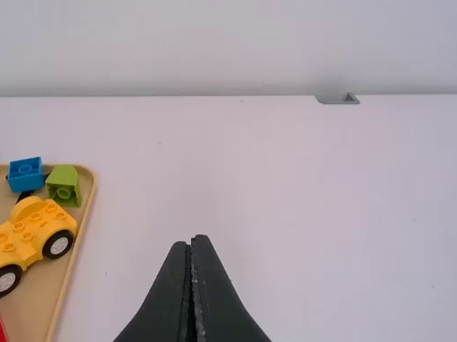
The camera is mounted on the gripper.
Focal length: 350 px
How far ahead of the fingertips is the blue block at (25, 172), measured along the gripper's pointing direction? 23.6 centimeters
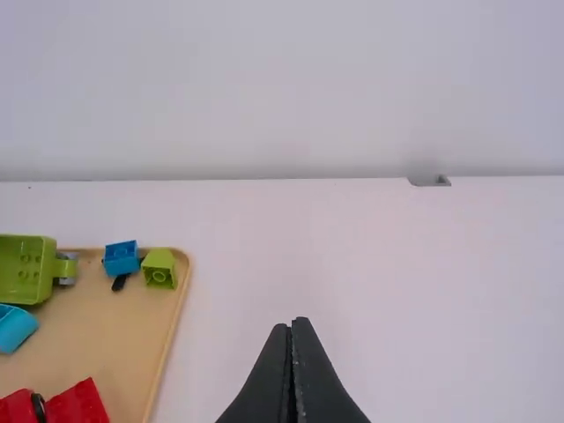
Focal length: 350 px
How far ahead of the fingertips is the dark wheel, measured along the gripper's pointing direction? 8.4 centimeters
